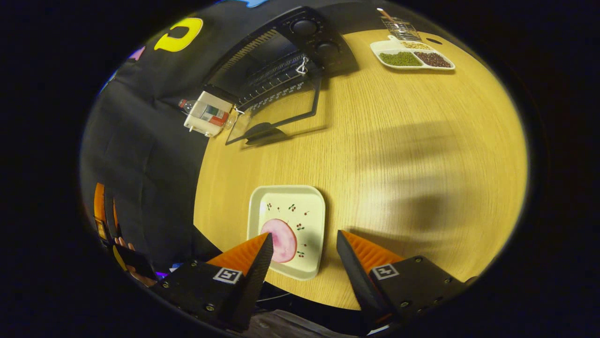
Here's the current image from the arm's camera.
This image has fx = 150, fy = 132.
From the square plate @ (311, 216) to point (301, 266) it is 9 centimetres.
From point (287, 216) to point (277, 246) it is 6 centimetres.
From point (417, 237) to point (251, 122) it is 35 centimetres.
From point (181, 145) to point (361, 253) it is 130 centimetres.
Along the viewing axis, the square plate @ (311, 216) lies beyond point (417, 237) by 8 centimetres.
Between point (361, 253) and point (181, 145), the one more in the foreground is point (361, 253).
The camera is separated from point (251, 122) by 28 centimetres.
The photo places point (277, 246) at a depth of 20 centimetres.
